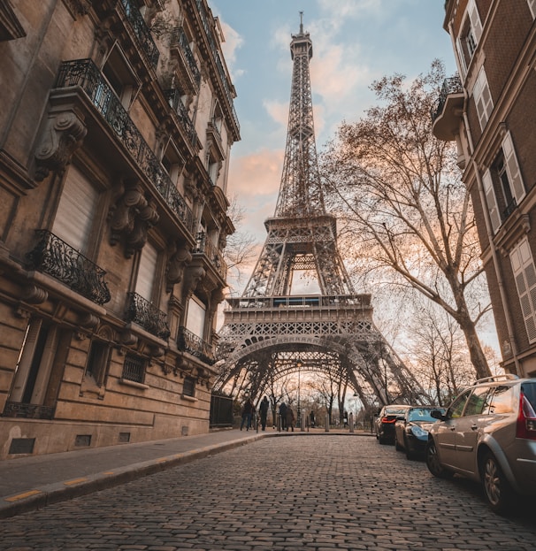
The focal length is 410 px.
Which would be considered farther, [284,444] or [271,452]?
[284,444]

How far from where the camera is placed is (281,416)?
93.2 ft

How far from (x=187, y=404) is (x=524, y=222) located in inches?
503

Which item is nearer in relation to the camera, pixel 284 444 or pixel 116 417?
pixel 116 417

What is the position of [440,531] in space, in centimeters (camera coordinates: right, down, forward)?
(164, 244, 386)

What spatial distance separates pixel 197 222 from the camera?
56.5 ft

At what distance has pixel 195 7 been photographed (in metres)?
17.5

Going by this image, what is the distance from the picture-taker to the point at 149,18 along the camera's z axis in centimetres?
1366

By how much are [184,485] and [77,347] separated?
446 centimetres

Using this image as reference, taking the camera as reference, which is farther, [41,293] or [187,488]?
[41,293]

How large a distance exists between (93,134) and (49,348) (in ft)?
16.0

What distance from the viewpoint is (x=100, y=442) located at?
9.70 metres

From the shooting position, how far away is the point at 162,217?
41.7 ft

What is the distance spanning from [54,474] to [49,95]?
7.41m

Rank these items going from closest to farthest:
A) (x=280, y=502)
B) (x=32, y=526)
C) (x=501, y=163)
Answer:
(x=32, y=526), (x=280, y=502), (x=501, y=163)

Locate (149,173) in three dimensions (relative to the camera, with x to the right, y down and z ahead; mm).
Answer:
(-3531, -3042, 12133)

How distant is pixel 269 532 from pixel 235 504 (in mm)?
1298

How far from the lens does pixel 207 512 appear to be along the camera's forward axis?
447 cm

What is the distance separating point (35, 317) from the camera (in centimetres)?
809

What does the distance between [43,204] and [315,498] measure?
24.5 ft

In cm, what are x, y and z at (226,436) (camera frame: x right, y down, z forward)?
(-165, 646, 1628)

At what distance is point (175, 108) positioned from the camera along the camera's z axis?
48.3 ft

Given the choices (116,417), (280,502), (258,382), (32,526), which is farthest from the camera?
(258,382)
